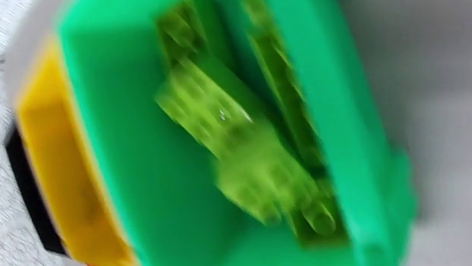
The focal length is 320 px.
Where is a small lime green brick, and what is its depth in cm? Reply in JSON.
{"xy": [204, 96], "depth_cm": 14.2}
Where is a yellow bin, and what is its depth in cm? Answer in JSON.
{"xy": [59, 152], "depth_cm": 22.7}
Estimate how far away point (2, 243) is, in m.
0.521
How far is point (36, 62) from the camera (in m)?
0.340
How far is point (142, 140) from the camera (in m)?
0.153
